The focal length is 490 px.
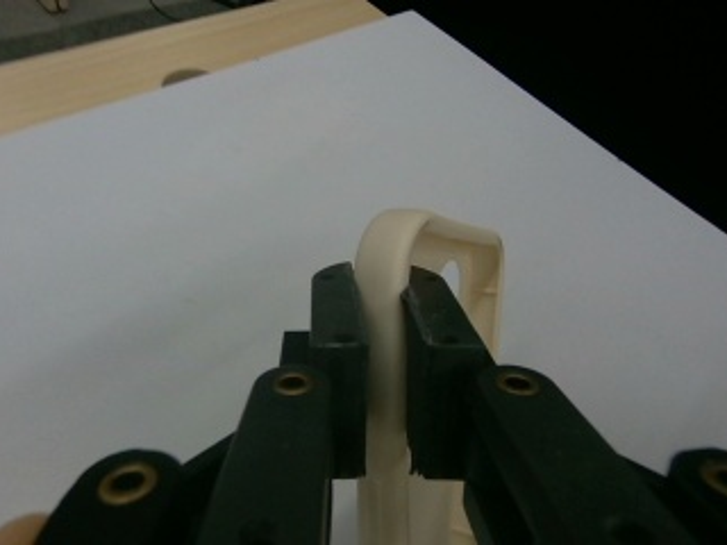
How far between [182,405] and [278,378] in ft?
0.577

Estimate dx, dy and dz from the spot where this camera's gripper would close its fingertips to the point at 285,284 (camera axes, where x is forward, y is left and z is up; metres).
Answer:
(0.166, 0.048, 0.000)

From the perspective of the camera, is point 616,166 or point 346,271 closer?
point 346,271

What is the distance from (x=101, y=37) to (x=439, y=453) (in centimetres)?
166.3

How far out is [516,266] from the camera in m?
0.334

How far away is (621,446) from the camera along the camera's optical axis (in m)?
0.278

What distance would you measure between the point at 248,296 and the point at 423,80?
270 millimetres

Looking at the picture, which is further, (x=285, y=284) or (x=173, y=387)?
(x=285, y=284)

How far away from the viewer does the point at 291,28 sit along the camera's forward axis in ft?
1.542

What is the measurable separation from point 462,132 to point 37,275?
316mm

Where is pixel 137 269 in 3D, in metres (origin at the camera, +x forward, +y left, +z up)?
(0.260, 0.123, 0.002)

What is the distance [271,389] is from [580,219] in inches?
14.11

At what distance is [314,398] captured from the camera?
2.67 inches

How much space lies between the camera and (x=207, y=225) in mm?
289

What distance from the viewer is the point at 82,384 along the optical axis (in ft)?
0.721

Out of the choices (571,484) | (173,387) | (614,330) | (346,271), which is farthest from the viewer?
(614,330)

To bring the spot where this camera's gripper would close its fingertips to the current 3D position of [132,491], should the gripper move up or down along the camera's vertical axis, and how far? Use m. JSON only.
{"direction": "down", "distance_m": 0.017}

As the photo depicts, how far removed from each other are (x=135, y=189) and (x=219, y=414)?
5.92 inches

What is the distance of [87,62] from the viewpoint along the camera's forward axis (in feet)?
1.230

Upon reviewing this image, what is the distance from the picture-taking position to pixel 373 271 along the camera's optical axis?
0.348 feet

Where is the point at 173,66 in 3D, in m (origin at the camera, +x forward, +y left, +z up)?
(0.396, 0.157, 0.170)

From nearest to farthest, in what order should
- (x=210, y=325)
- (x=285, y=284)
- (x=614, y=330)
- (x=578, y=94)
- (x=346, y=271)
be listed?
(x=346, y=271), (x=210, y=325), (x=285, y=284), (x=614, y=330), (x=578, y=94)

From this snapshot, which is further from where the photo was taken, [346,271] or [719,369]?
[719,369]

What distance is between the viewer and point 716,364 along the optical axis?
0.330 meters

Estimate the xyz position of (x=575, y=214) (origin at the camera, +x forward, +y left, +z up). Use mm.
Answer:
(380, -159, 43)

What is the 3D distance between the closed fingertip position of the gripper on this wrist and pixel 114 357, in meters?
0.172

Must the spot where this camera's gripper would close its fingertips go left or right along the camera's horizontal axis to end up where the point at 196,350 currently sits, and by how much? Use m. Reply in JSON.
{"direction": "left", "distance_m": 0.086}
